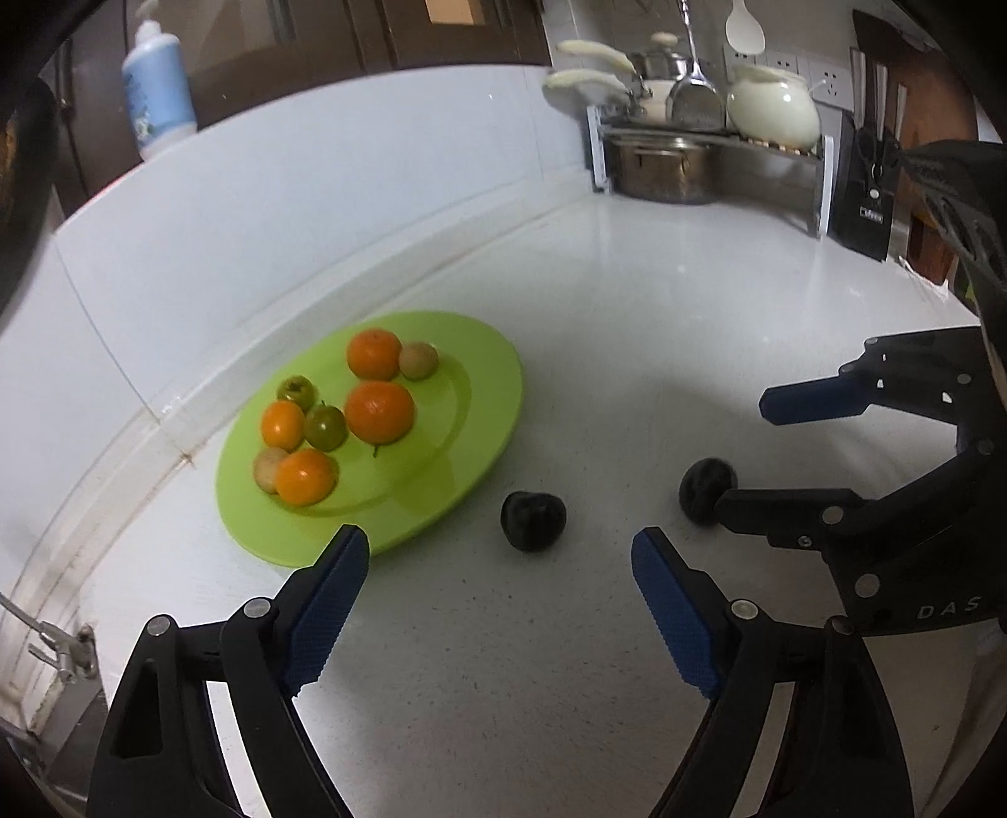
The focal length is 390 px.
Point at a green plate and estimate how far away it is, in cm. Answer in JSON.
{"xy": [393, 493], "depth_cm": 19.2}
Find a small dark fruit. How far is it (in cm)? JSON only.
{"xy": [533, 521], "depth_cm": 15.5}
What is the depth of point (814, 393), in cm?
12.4
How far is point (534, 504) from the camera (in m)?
0.158
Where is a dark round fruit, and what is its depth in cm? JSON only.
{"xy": [708, 478], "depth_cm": 14.7}
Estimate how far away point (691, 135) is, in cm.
40.0
